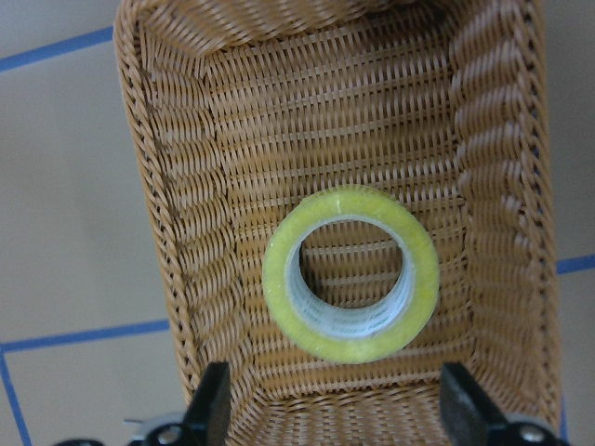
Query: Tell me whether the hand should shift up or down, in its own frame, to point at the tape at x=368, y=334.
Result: down
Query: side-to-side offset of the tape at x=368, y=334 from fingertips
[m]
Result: 0.032 meters right
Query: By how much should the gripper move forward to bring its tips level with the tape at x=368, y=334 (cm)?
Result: 12.5 centimeters
